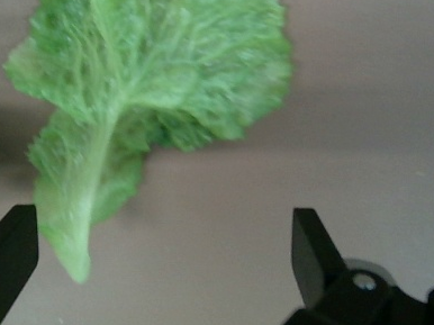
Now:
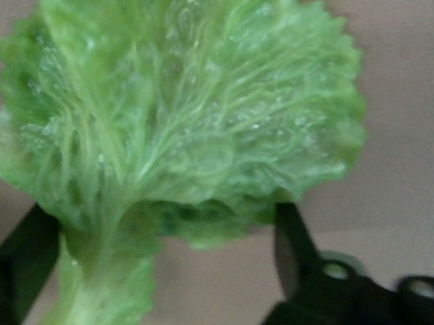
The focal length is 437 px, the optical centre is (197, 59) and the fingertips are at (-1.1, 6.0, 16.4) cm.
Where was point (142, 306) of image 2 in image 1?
[129, 190]
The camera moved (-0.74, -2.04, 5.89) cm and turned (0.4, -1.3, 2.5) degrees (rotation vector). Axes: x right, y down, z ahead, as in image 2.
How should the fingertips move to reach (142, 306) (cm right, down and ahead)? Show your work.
In image 1: (129, 190)
Lens distortion: small
With the camera's turn undone = (129, 190) rotated by (-0.4, 1.3, -2.5) degrees = (145, 196)
Disparity in y = 196 - 306 = -110 px
Pixels from centre = 196 - 59 = 137 px
Depth = (focal length * move down - pixels from centre * move ahead) / disparity = (437 * (-2.04) - 137 * 5.89) / (-110) = (-891.48 - 806.93) / (-110) = -1698.41 / (-110) = 15.4 cm
Right of the camera = (x - centre x) * depth / focal length = (142 - 197) * 15.4 / 437 = -1.9 cm
Down from the camera = (y - centre y) * depth / focal length = (306 - 59) * 15.4 / 437 = 8.7 cm
Offset = (right, down, depth) - fingertips = (-1.9, 8.7, 15.4) - (-1.1, 6.0, 16.4) = (-0.8, 2.7, -1.0) cm
Would the fingertips close on that exact spot? no
